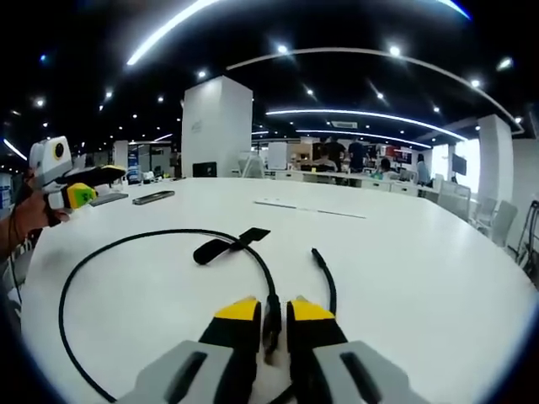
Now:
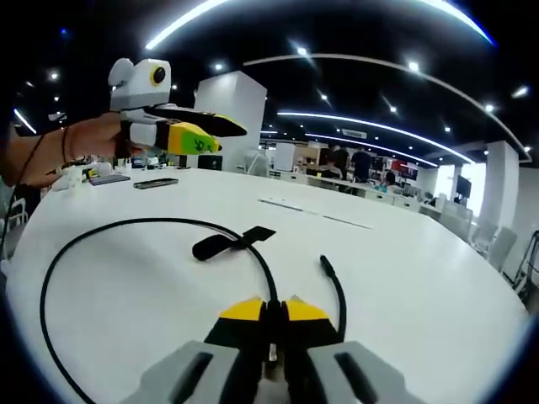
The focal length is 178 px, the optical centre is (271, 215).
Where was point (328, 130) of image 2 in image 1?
[319, 124]
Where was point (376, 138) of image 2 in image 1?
[367, 126]
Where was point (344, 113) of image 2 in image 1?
[333, 105]
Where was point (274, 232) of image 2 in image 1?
[268, 232]
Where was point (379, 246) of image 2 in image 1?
[374, 234]
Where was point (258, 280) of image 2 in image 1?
[257, 277]
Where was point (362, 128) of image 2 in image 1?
[352, 118]
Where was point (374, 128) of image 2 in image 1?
[364, 117]
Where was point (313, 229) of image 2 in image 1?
[307, 224]
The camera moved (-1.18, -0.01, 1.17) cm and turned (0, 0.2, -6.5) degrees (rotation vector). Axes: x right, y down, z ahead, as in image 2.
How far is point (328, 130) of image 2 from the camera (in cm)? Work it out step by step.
Match in image 1: (319, 124)
Lens distortion: too large to triangulate
Depth by eye ≈ 544.2 cm
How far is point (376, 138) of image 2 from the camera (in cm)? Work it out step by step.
Match in image 1: (367, 126)
Lens distortion: too large to triangulate
Depth by eye ≈ 503.0 cm
